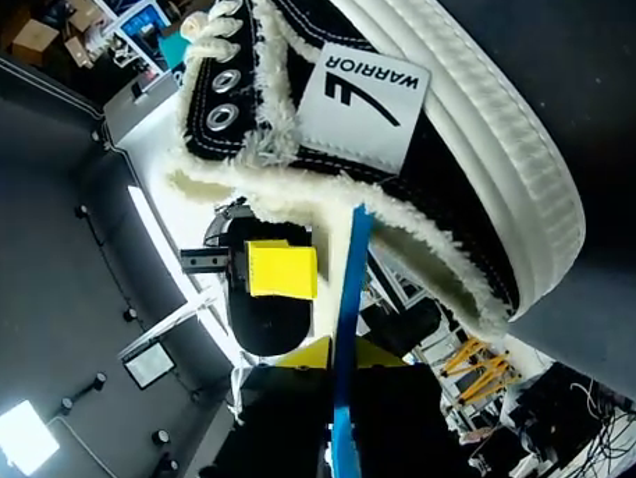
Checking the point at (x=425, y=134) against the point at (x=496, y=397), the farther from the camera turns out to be the point at (x=496, y=397).
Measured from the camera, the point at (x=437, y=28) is 72 millimeters away.
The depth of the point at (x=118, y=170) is 2745 millimeters.
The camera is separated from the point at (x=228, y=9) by 103 millimeters.
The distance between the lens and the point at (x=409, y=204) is 77 millimeters.
